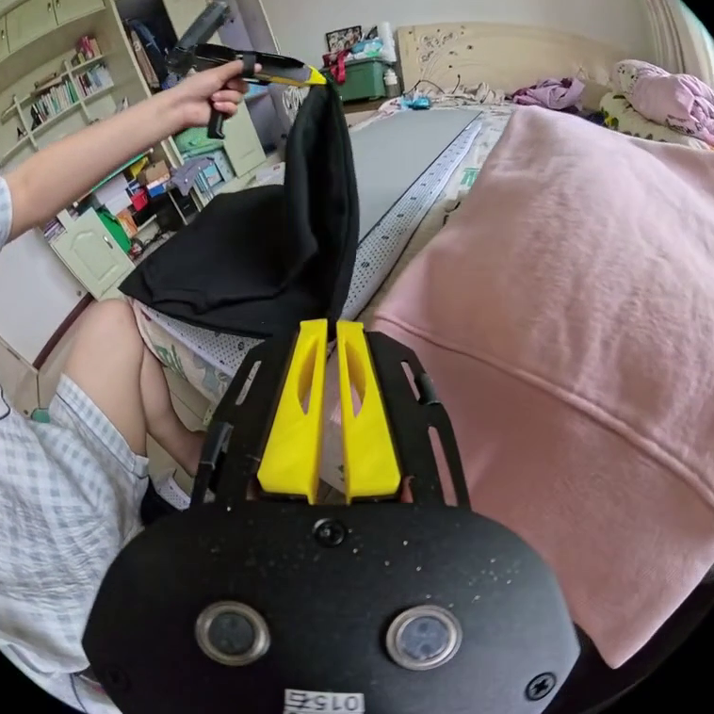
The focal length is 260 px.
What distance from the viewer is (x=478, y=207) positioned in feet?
0.806

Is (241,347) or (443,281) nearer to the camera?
(443,281)

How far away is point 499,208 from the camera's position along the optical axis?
8.78 inches

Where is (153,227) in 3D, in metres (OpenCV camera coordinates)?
(-2.872, -1.778, 2.714)

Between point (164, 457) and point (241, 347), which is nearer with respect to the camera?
point (241, 347)

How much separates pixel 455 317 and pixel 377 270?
0.225 m

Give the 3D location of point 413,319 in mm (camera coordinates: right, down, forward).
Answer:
(51, -32, 230)

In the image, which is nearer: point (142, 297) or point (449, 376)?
point (449, 376)

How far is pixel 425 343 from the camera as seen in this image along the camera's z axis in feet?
0.715

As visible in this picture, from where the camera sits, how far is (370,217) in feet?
1.639

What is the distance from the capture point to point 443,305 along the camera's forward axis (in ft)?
0.720

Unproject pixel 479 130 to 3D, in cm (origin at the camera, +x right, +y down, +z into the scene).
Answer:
(63.3, -106.4, 90.8)

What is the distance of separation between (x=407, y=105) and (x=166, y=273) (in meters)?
2.492

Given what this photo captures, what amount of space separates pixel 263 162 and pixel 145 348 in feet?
12.576

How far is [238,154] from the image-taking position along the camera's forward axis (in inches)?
104.53

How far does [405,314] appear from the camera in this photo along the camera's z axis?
0.772ft

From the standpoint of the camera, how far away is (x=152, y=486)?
1.603 feet

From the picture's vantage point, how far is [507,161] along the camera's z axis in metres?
0.243

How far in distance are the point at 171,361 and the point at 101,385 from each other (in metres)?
0.199

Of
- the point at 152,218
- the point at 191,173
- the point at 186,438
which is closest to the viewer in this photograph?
the point at 186,438

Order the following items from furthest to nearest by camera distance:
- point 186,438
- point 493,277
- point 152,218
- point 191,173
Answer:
point 152,218 > point 191,173 > point 186,438 > point 493,277

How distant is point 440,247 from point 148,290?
0.612 meters

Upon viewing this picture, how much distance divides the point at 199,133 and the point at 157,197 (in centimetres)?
97.7
